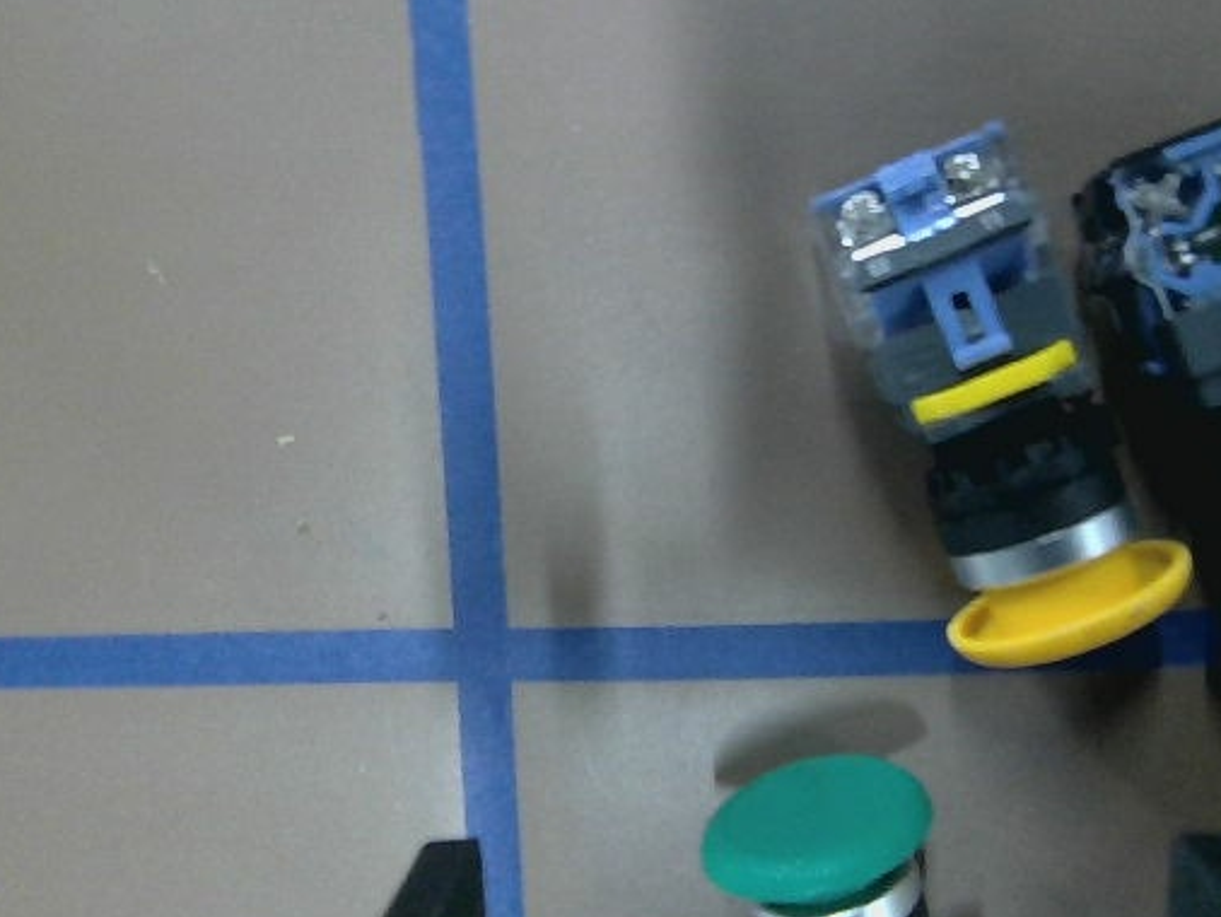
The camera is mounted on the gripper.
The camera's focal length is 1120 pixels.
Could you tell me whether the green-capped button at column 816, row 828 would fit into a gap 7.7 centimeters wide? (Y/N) Y
